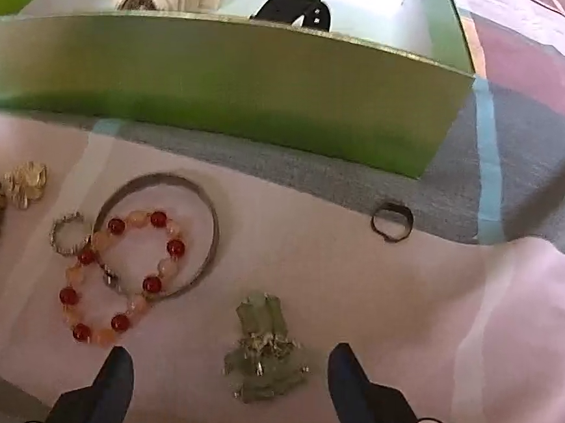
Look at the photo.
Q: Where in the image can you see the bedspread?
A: (466, 348)
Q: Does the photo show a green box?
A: yes
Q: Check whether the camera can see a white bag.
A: no
